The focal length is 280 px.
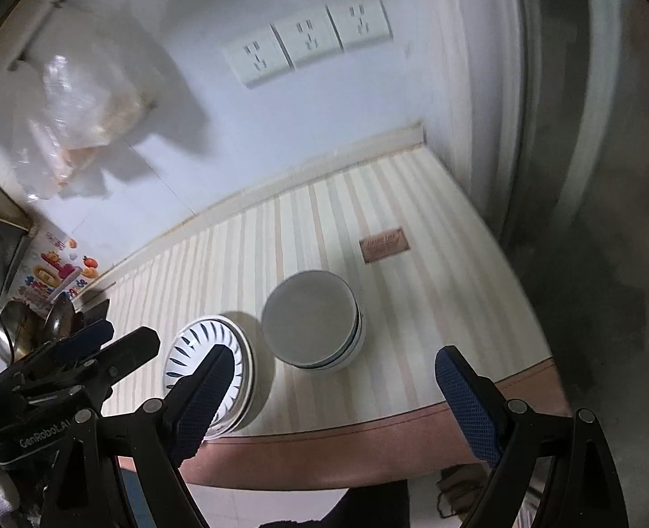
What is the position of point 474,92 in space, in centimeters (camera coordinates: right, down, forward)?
(22.9, -27.0, 32.6)

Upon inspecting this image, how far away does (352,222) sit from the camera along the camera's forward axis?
479 mm

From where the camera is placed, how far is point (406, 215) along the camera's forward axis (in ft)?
1.474

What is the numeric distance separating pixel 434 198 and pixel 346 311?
28.7 centimetres

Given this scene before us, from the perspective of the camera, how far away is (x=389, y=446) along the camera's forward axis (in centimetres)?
28.1

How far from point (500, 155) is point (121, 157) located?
74.3 cm

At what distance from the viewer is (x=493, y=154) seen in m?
0.409

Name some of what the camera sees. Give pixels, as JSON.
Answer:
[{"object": "colorful box", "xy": [55, 277]}]

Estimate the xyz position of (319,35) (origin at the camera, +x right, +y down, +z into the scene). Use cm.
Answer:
(-1.2, -37.5, 34.2)

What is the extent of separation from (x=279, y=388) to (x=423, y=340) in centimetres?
21.3

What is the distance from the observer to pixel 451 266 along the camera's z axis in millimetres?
375

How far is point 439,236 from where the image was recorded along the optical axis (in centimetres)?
40.8

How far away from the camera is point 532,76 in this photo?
0.240m

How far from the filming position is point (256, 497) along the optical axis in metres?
0.886

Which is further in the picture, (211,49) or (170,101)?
(170,101)

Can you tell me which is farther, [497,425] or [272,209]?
[272,209]

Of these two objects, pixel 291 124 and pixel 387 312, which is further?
pixel 291 124

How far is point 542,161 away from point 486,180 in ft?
0.465
